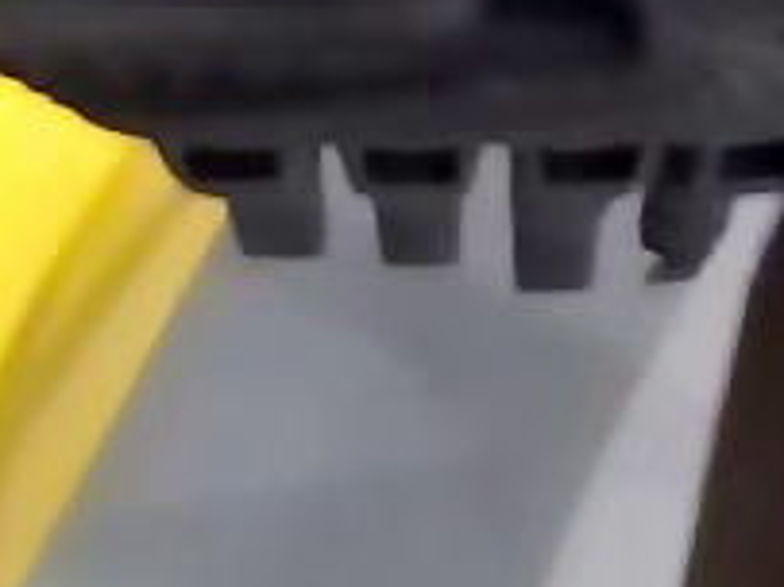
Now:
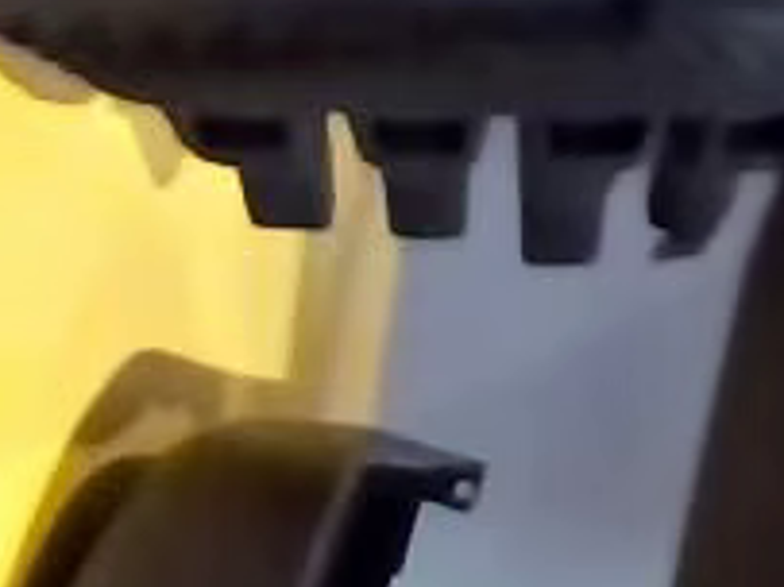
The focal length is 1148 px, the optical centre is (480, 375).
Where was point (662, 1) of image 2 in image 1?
on the gripper
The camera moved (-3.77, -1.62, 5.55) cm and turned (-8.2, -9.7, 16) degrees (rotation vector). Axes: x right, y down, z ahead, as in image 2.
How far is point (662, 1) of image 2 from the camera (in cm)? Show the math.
In image 1: it moves with the camera, so can't triangulate
Depth ≈ 5.5 cm
